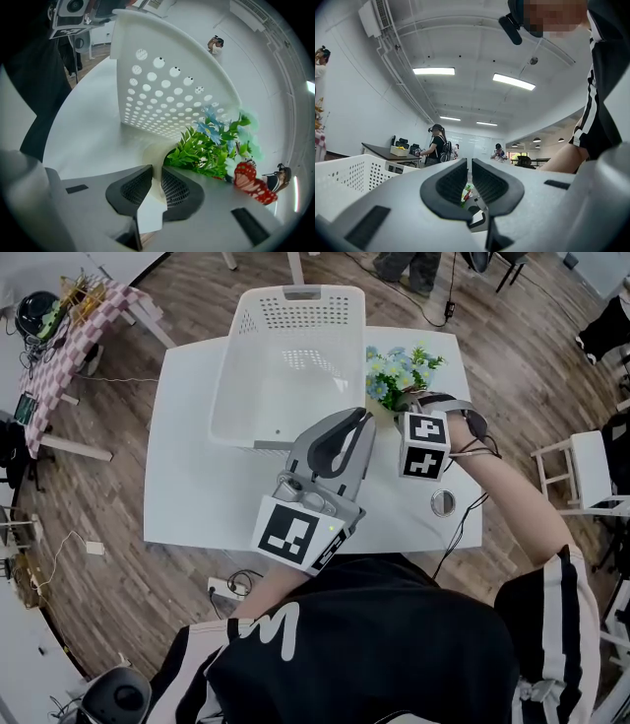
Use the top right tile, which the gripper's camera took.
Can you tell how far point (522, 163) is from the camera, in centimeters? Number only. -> 128.2
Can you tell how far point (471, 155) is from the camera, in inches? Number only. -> 195.4
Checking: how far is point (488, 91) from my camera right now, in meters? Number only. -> 3.364
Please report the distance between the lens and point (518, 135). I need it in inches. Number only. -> 167.6
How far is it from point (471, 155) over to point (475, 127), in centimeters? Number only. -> 186.2
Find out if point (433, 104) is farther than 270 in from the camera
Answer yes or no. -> no
